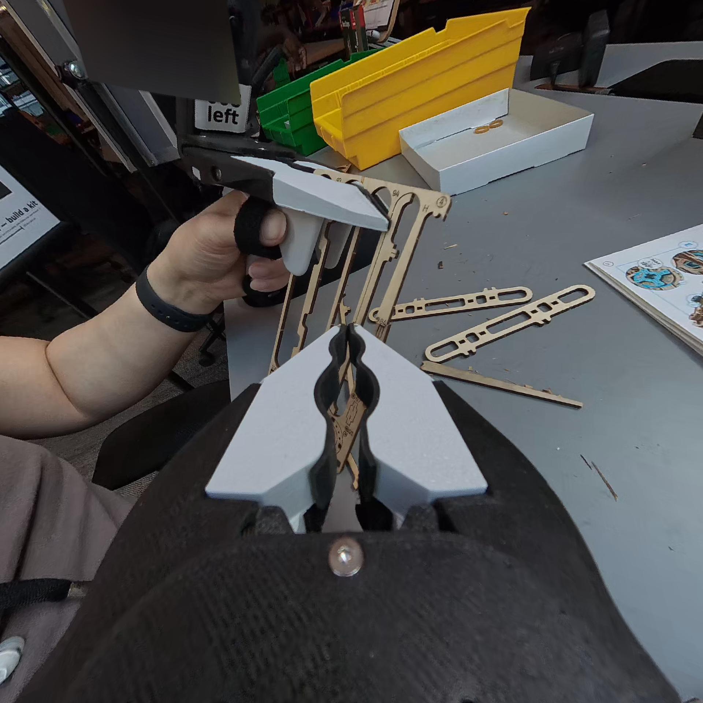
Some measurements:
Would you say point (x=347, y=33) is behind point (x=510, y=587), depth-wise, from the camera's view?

Yep

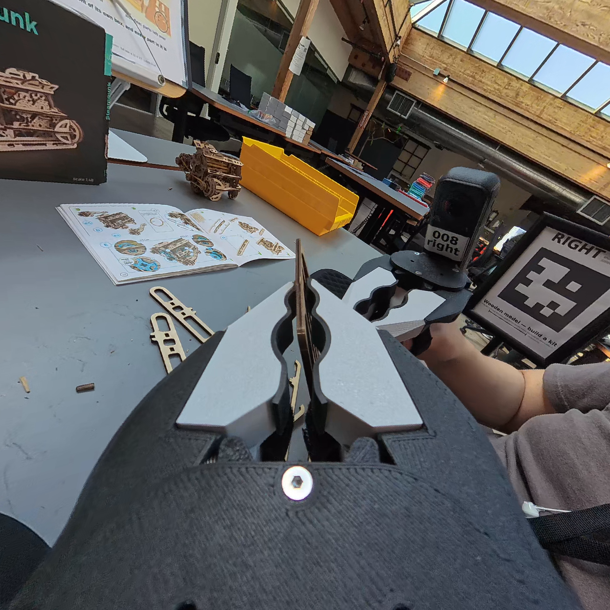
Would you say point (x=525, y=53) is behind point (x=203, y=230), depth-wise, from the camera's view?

Yep

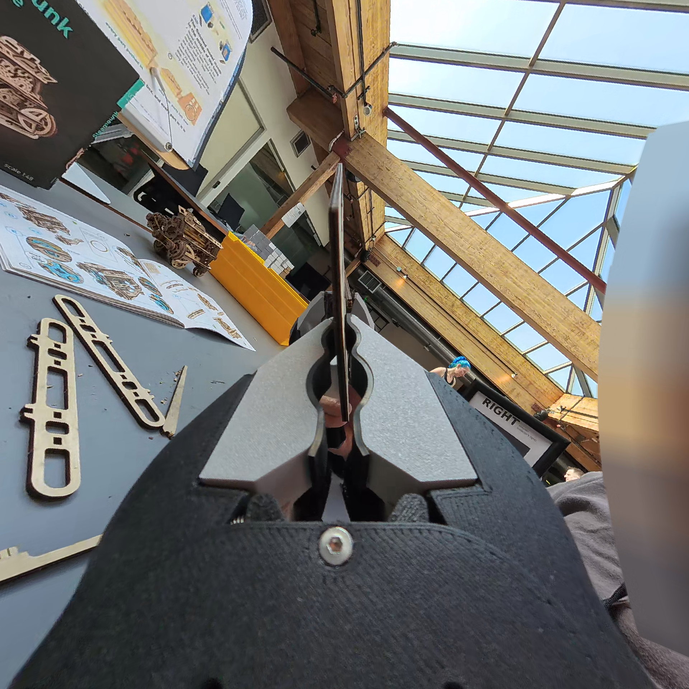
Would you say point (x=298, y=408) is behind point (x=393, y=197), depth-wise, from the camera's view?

Nope

